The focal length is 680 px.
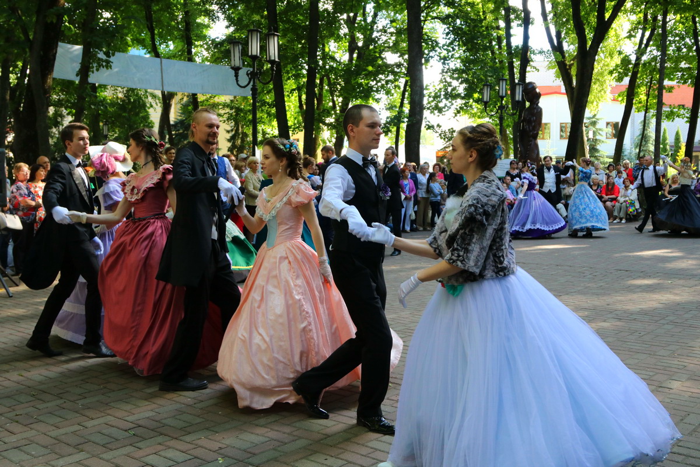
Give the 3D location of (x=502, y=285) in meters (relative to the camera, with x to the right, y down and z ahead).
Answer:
(0.74, 0.25, 3.26)

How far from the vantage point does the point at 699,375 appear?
527 cm

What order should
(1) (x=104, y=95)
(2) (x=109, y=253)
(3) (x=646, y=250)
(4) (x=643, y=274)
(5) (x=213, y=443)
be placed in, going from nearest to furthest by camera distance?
(5) (x=213, y=443) → (2) (x=109, y=253) → (4) (x=643, y=274) → (3) (x=646, y=250) → (1) (x=104, y=95)

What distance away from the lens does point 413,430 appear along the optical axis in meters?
3.29

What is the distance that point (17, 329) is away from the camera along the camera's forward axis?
7.51m

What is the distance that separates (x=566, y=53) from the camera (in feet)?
108

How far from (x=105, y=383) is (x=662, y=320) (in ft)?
18.5

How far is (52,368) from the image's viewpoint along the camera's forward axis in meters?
5.97

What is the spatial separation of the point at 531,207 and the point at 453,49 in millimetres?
8798

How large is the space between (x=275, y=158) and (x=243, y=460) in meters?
2.28

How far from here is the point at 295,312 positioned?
189 inches

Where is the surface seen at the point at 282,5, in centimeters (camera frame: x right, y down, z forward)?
(-237, -801, 2375)

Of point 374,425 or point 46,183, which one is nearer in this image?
point 374,425

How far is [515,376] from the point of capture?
120 inches

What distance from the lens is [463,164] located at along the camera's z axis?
11.1 feet

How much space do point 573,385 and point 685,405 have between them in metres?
2.06

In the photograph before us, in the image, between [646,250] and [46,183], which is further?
[646,250]

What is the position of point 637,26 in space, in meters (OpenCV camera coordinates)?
(13.41, -9.63, 31.45)

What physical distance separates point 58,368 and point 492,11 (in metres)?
21.1

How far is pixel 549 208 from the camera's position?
17.2 metres

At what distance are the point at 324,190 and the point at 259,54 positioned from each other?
10.6 m

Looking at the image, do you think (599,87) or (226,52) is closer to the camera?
(226,52)

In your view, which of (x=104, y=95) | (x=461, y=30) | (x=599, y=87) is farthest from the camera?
(x=599, y=87)
